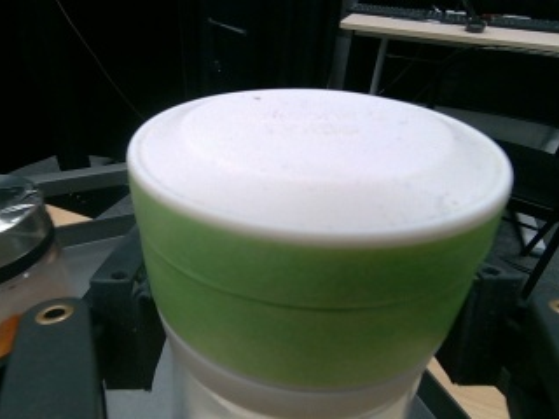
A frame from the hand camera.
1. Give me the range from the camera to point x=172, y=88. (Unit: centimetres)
127.9 cm
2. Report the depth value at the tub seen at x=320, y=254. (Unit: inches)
1.9 in
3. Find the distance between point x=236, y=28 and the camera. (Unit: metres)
1.763 m
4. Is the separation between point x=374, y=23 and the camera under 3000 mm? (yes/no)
yes
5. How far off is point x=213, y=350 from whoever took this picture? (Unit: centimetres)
6.3 cm
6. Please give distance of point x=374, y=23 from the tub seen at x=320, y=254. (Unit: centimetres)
180.8 cm
